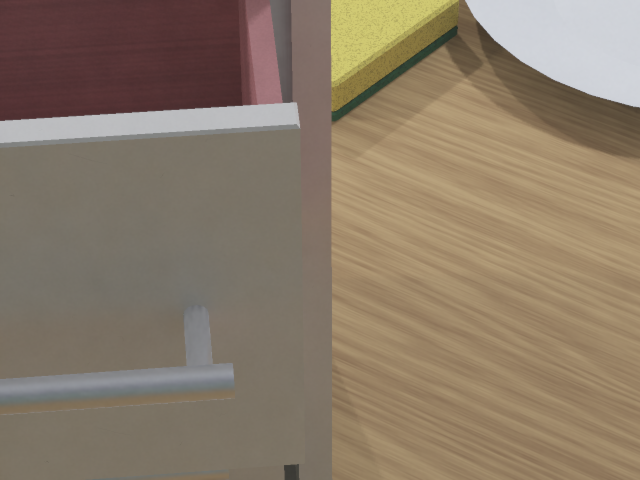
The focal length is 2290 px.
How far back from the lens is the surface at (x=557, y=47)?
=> 121.7 cm
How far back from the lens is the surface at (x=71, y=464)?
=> 76.4 cm
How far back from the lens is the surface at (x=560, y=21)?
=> 124.4 cm
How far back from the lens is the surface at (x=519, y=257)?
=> 111.5 cm
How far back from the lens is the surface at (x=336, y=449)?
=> 102.4 cm
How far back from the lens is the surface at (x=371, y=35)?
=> 120.1 cm
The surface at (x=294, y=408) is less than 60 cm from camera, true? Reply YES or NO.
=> NO
